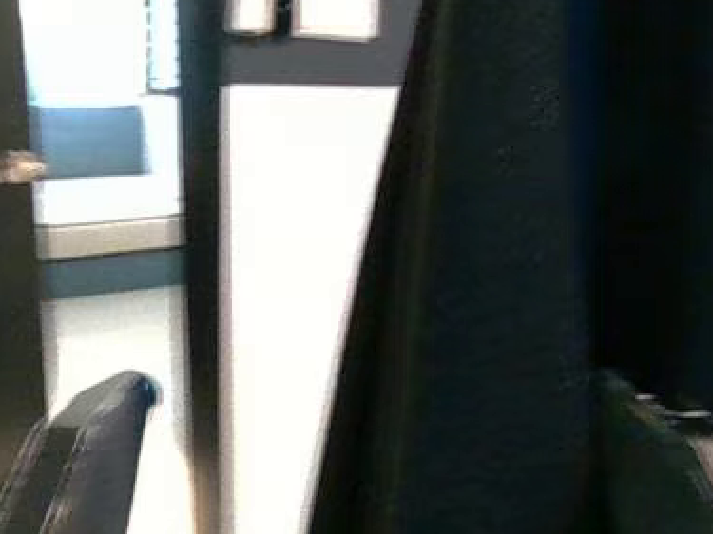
Need depth of point (398, 417) from the camera.
9.3 cm.
Need depth of point (483, 177) from the camera.
9.6 cm.
Need depth of point (561, 147) from the camera.
9.8 cm.
Need depth of point (533, 21) from the camera.
9.7 cm.
Need depth of point (402, 479) from the camera.
9.1 cm.
Need depth of point (426, 35) from the camera.
9.8 cm.
Please tell me the depth of point (578, 453) as seen from the camera.
9.8 cm.
